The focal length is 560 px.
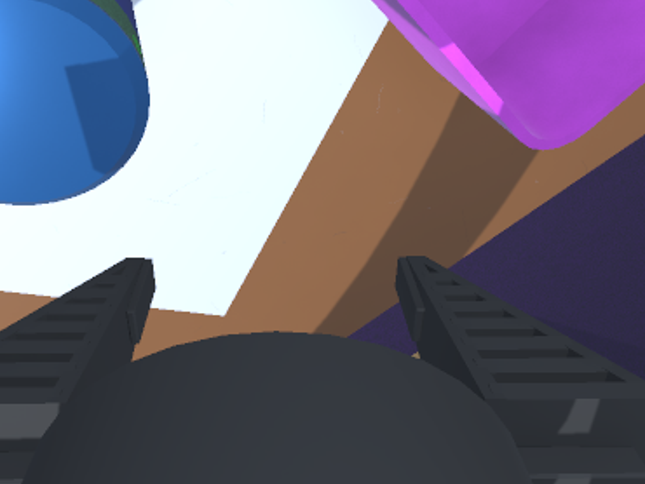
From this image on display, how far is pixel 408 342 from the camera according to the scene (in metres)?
1.93

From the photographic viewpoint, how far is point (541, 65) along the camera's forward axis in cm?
29.2

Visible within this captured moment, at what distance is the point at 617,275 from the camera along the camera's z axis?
2095 mm

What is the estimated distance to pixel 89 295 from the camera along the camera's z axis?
12.5cm

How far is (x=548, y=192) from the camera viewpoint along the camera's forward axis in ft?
1.39

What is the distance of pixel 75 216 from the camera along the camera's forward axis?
0.982 feet
